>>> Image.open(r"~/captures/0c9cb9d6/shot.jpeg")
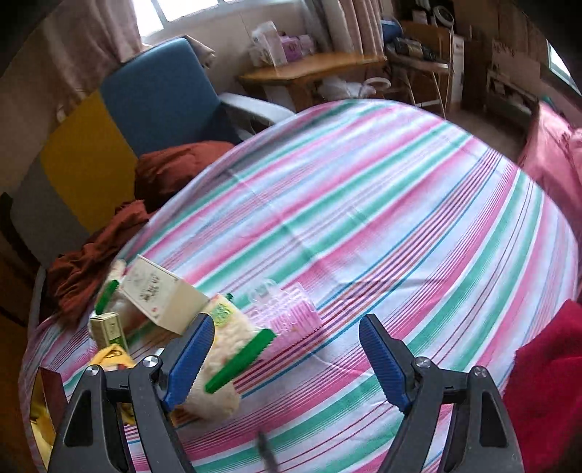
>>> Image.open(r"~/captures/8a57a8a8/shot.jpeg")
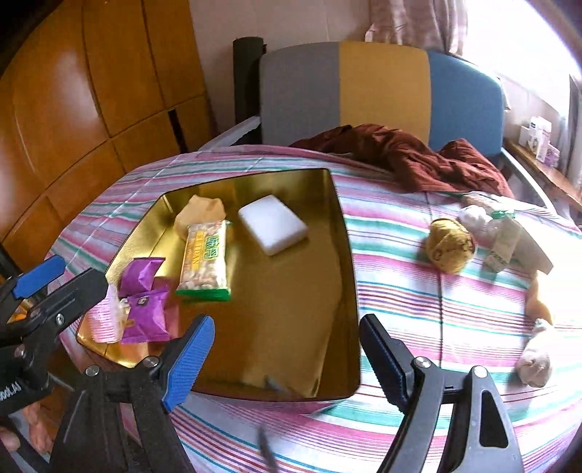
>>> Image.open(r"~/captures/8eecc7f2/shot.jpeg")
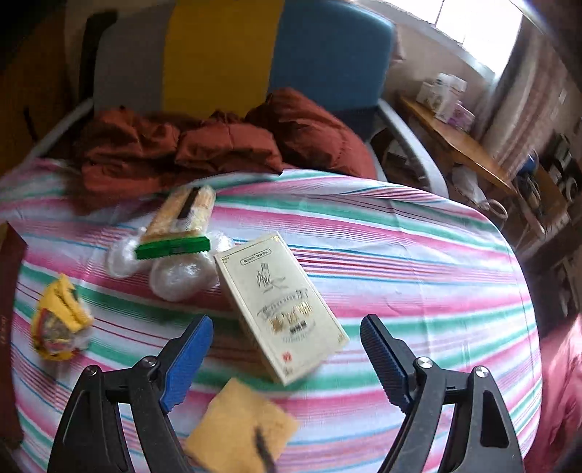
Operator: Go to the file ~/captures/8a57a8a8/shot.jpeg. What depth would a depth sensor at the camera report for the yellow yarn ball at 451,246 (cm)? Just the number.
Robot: 18.5
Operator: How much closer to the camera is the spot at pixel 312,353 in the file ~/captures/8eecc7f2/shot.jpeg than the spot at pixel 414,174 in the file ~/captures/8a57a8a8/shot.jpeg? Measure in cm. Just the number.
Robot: 17.3
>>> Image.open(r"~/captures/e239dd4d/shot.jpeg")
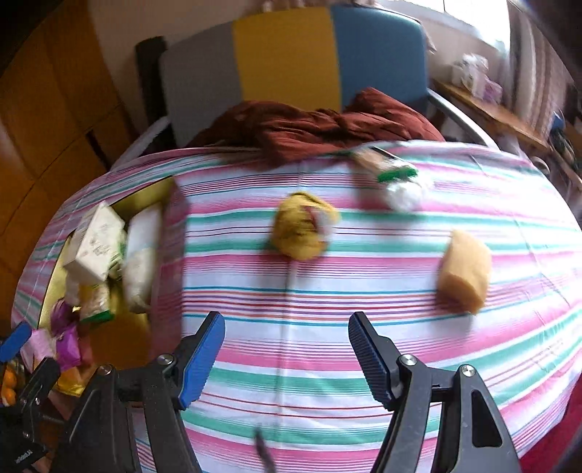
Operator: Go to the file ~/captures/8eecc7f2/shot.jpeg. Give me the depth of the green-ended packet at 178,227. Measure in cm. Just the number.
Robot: 15.2
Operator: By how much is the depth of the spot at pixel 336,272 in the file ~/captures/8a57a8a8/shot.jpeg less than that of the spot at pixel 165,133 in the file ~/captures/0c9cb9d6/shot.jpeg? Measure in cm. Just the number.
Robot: 40.8
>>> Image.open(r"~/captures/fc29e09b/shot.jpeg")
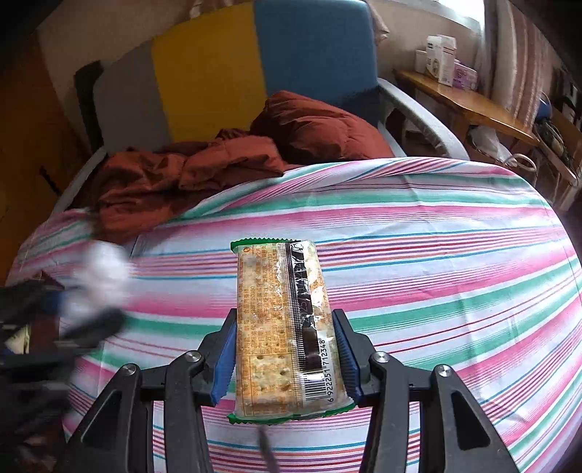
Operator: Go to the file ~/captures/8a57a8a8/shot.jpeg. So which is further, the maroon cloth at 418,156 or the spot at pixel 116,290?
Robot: maroon cloth at 418,156
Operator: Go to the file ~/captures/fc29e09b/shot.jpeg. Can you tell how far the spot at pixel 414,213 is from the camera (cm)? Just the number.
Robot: 21.8
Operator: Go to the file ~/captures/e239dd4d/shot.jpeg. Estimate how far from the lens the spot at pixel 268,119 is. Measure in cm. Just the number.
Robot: 30.1
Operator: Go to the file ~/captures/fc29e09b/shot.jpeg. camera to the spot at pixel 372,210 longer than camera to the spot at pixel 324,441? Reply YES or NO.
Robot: YES
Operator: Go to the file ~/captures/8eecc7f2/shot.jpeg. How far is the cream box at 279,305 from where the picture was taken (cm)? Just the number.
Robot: 13.8
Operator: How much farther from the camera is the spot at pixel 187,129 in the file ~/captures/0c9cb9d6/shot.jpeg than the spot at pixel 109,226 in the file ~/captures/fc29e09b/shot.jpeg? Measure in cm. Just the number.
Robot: 45.6
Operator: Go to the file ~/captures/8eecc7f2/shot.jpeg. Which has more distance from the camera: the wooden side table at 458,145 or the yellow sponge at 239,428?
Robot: wooden side table
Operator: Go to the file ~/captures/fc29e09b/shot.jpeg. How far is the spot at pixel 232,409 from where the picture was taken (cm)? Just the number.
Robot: 13.9
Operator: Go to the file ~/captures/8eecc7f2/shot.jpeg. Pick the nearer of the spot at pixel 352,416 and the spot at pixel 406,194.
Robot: spot at pixel 352,416
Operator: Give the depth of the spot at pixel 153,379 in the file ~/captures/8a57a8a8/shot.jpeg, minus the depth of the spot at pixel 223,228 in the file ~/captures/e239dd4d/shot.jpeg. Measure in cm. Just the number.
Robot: -20.1
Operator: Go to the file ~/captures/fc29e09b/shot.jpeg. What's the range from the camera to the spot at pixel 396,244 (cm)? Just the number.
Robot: 20.1
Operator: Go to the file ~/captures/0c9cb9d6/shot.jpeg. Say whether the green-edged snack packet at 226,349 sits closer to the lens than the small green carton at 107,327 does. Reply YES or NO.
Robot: YES
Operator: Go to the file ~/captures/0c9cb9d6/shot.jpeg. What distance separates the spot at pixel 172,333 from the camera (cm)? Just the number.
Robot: 21.9
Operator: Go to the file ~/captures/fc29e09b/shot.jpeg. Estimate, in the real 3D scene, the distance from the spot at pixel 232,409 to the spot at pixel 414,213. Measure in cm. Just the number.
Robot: 26.1
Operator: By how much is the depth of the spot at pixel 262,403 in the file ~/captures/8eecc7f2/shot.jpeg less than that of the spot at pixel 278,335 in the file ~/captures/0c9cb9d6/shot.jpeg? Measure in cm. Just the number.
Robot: 4.7
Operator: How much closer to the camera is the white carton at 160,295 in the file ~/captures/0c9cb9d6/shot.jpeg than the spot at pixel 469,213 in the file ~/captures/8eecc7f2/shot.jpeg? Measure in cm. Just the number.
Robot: 11.5
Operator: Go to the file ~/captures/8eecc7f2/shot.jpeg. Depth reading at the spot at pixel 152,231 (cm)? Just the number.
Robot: 15.0
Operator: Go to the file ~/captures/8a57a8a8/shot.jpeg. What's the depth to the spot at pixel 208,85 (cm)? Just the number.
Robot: 109.0
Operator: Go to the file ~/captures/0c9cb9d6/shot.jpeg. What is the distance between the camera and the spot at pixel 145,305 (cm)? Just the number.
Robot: 18.8
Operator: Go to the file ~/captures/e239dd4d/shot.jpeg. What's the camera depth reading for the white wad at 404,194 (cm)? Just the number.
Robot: 22.1
